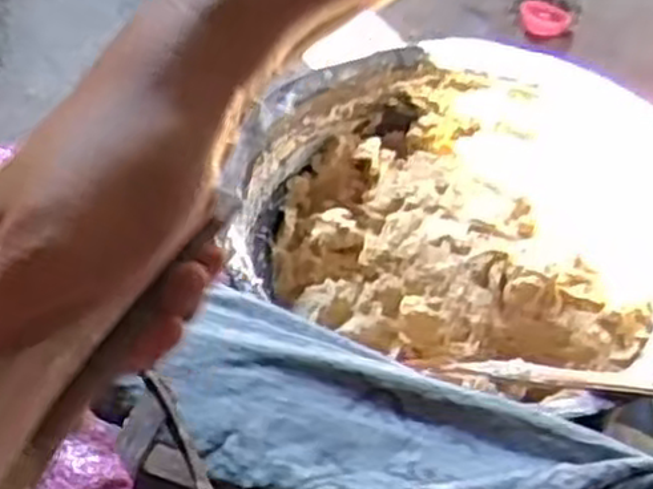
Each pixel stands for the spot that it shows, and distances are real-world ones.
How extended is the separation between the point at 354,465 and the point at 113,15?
92.2 cm

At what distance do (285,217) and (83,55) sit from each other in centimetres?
43.7

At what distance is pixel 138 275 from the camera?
0.839 ft

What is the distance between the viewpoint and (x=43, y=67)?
119.1 centimetres

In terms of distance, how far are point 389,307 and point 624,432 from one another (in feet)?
0.764

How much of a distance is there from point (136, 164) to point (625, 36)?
120.4cm

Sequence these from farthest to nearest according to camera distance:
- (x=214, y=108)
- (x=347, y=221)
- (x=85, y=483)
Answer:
(x=347, y=221) → (x=85, y=483) → (x=214, y=108)

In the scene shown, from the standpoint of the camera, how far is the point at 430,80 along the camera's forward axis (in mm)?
973

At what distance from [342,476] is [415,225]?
449mm

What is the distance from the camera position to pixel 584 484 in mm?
480

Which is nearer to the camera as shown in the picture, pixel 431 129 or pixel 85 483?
pixel 85 483

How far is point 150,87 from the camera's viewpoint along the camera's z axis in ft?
0.798

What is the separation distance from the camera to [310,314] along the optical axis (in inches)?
36.15

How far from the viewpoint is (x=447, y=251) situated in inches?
34.48

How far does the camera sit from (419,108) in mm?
984

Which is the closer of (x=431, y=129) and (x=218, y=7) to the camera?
(x=218, y=7)

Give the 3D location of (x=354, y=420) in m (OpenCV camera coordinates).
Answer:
(0.014, 0.092, 0.501)

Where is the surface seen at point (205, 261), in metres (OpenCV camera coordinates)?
(-0.038, 0.005, 0.298)

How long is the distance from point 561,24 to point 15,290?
1.159 m

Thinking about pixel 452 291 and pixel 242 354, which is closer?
pixel 242 354

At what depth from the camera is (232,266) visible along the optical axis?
0.774m

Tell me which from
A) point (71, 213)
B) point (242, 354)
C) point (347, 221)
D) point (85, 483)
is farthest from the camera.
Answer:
point (347, 221)

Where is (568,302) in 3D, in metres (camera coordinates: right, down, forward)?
(0.205, 0.050, 0.846)
